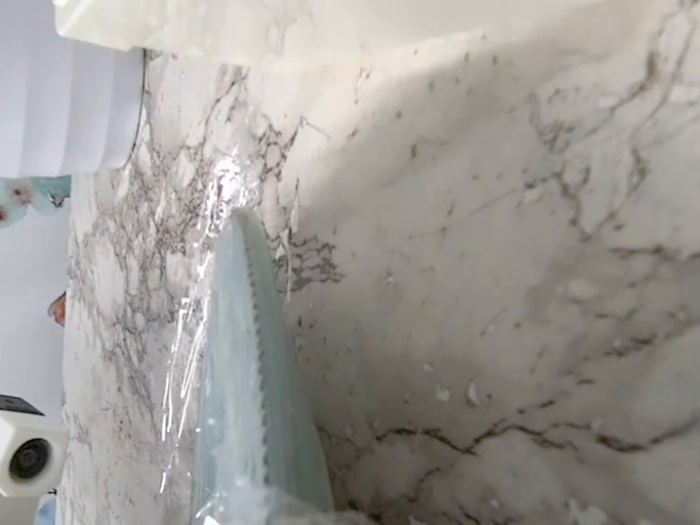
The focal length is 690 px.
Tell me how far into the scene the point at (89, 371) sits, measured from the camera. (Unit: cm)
53.1 cm

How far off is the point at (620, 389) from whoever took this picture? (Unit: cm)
12.0 cm

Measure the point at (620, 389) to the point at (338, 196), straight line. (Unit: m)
0.106 m

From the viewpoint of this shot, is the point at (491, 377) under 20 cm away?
yes

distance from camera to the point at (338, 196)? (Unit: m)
0.206 m

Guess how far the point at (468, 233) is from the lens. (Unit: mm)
157 mm

